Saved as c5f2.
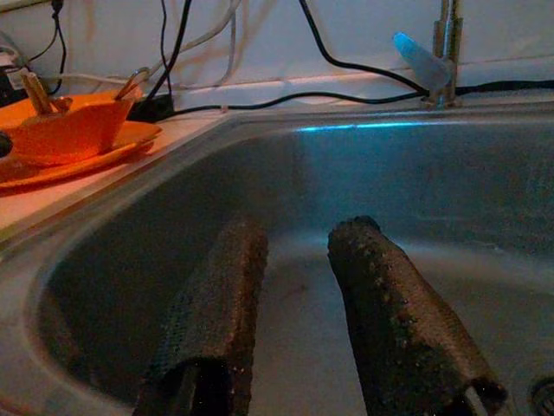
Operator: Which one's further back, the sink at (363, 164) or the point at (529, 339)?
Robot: Farther: the sink at (363, 164)
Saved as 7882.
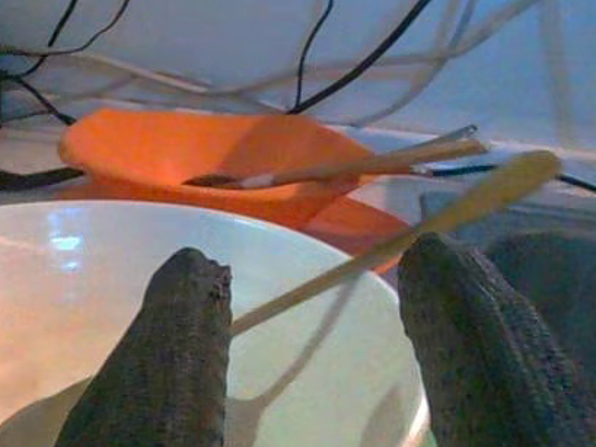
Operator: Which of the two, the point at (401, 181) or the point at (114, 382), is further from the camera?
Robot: I'd go with the point at (401, 181).
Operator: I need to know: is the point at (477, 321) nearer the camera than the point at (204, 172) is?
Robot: yes
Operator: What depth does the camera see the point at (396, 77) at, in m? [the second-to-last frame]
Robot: Depth: 0.403 meters.
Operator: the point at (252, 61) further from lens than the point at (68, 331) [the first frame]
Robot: yes
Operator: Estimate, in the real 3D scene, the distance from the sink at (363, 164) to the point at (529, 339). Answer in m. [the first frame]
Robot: Approximately 0.223 meters.
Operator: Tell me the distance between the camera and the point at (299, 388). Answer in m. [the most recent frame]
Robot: About 0.161 meters.
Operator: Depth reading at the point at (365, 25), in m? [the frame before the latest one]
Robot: That's 0.405 meters.
